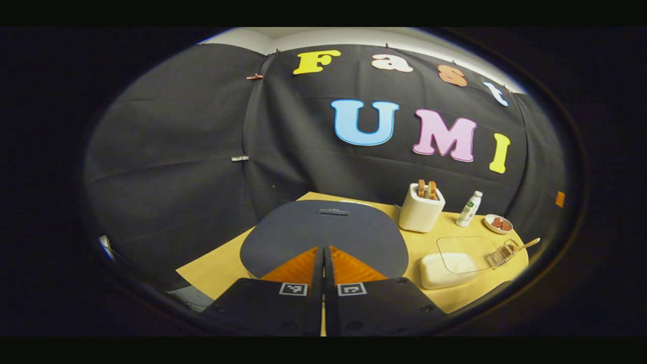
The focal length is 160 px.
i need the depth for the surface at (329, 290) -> 78 millimetres
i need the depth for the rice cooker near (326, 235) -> 194 millimetres
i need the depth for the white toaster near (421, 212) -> 485 millimetres
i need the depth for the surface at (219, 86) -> 618 millimetres
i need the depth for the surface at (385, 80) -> 617 millimetres
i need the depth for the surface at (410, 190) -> 578 millimetres
